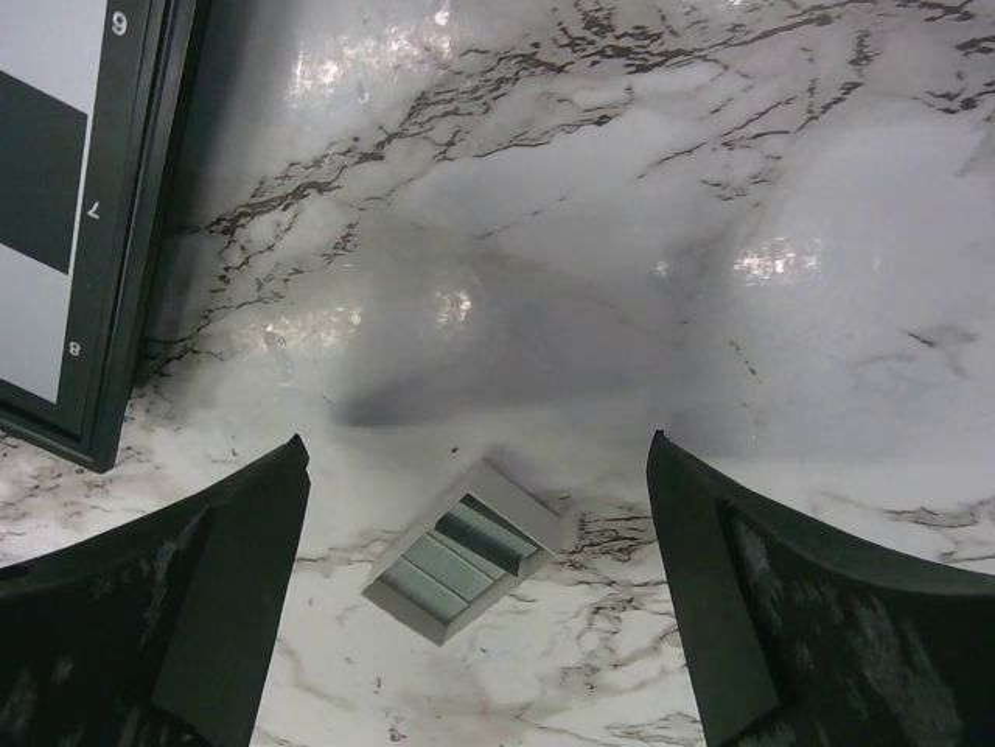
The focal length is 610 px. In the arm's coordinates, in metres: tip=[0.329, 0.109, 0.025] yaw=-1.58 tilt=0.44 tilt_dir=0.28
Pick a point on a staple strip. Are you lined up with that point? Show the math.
Staple strip: pixel (467, 548)
Where the gripper would land: (484, 433)
Error right in the image ≈ -0.006 m
Error up in the image ≈ -0.038 m
Image right, in the arm's axes = (cos(yaw), sin(yaw)) = (cos(-1.58), sin(-1.58)) = (-0.009, -1.000)
Image up, in the arm's axes = (-sin(yaw), cos(yaw)) = (1.000, -0.009)
Move = error right * image right + error up * image up = -0.006 * (-0.009, -1.000) + (-0.038) * (1.000, -0.009) = (-0.038, 0.006) m
New position = tip + move = (0.329, 0.109) + (-0.038, 0.006) = (0.291, 0.115) m
Distance to move = sqrt((-0.038)^2 + 0.006^2) = 0.038 m
Lined up (within 0.02 m)? 0.038 >= 0.02, so no
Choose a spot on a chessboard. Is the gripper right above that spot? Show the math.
Chessboard: pixel (62, 203)
Where the gripper would land: (484, 433)
Error right in the image ≈ -0.079 m
Error up in the image ≈ 0.062 m
Image right, in the arm's axes = (cos(yaw), sin(yaw)) = (cos(-1.58), sin(-1.58)) = (-0.009, -1.000)
Image up, in the arm's axes = (-sin(yaw), cos(yaw)) = (1.000, -0.009)
Move = error right * image right + error up * image up = -0.079 * (-0.009, -1.000) + 0.062 * (1.000, -0.009) = (0.063, 0.078) m
New position = tip + move = (0.329, 0.109) + (0.063, 0.078) = (0.392, 0.187) m
Distance to move = sqrt(0.063^2 + 0.078^2) = 0.100 m
Lined up (within 0.02 m)? 0.100 >= 0.02, so no
